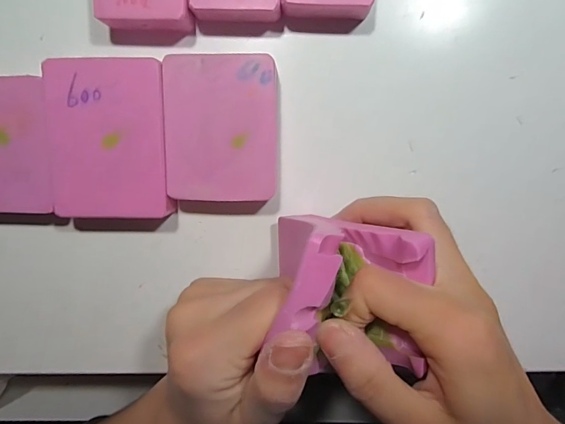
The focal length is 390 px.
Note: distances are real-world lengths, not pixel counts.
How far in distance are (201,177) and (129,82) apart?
2.21 inches

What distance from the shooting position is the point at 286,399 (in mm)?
135

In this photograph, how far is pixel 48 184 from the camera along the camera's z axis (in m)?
0.197

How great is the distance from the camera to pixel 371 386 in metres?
0.141

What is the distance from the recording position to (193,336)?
5.90 inches

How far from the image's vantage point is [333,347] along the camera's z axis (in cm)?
14.6

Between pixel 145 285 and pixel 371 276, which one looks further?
pixel 145 285

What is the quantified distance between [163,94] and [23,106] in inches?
2.72

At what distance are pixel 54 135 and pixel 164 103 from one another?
5.7 cm

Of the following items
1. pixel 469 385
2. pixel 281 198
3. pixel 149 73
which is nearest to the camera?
pixel 469 385

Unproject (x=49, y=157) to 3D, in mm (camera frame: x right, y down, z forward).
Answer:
(-116, -27, 194)

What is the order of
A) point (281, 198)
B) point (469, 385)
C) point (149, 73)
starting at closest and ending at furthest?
1. point (469, 385)
2. point (149, 73)
3. point (281, 198)

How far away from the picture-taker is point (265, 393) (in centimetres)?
13.4

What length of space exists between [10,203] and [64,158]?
0.124ft

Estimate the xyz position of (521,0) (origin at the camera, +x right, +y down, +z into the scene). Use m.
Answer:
(0.118, -0.104, 0.193)

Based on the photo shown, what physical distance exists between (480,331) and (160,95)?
17.0 cm

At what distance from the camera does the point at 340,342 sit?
0.479ft

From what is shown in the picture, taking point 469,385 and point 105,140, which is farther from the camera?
point 105,140

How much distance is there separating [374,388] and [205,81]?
0.152 m

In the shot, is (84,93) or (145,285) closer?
(84,93)

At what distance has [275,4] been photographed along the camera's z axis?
18.3 centimetres

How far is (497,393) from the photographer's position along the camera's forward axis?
13.9 centimetres

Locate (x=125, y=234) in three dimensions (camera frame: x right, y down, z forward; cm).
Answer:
(-8.9, 1.3, 22.2)
